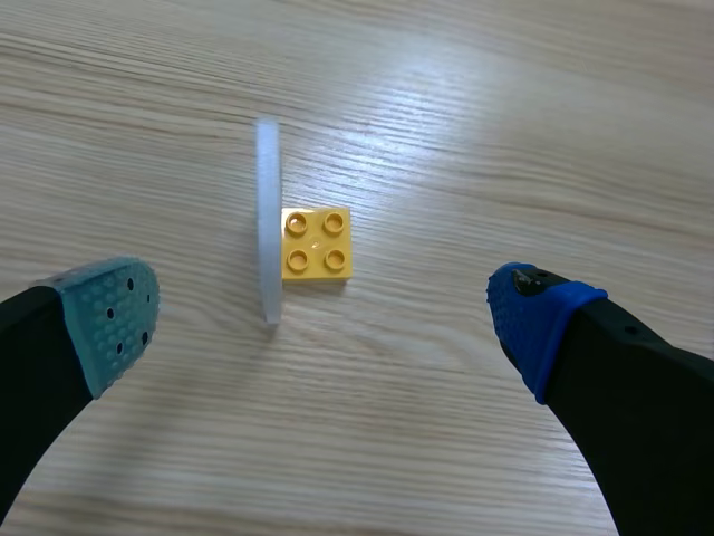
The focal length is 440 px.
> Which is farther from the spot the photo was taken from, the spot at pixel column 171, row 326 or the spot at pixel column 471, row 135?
The spot at pixel column 471, row 135.
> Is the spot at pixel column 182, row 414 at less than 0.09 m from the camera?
No.
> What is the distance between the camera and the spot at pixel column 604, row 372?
Approx. 0.079 m.
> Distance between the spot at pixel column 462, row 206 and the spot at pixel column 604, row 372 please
Approx. 0.165 m.
